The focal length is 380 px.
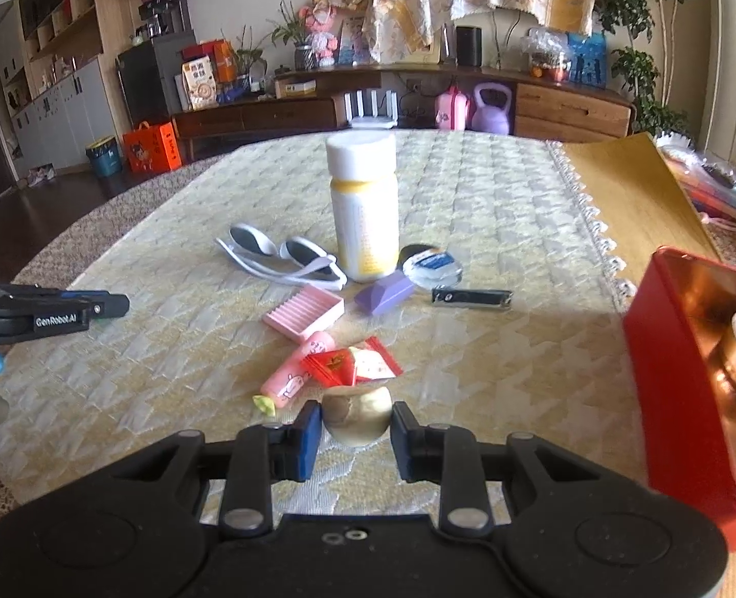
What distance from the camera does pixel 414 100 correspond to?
1.77 m

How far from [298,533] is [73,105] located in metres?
3.68

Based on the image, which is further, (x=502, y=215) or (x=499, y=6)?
(x=499, y=6)

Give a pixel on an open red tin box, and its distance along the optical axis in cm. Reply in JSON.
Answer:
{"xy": [682, 380], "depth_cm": 13.8}

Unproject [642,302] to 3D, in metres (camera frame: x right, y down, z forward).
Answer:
(0.181, -0.001, 0.204)

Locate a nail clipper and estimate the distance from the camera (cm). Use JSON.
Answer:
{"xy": [471, 298], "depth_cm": 25.5}

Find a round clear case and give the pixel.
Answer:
(431,267)

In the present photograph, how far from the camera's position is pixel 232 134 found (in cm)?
194.8

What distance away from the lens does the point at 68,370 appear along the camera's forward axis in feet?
0.75

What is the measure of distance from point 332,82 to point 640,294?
186.6 centimetres

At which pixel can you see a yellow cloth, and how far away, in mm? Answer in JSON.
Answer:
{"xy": [626, 197], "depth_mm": 396}

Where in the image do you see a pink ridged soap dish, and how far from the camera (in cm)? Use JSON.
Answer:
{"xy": [304, 312], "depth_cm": 25.7}

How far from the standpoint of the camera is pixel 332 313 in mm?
247

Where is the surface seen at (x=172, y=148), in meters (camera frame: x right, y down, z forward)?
(-1.209, -0.961, 2.028)

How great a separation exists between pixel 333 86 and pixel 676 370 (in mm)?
1936

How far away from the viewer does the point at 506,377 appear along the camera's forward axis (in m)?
0.21

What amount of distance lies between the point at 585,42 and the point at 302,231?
178.2 centimetres

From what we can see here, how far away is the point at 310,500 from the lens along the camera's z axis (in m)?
0.16

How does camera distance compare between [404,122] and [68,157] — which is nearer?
[404,122]

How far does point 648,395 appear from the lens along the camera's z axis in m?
0.17

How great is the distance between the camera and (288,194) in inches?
16.58

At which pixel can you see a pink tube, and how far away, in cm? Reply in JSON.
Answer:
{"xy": [295, 372], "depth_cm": 20.2}

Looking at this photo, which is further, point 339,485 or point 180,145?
point 180,145
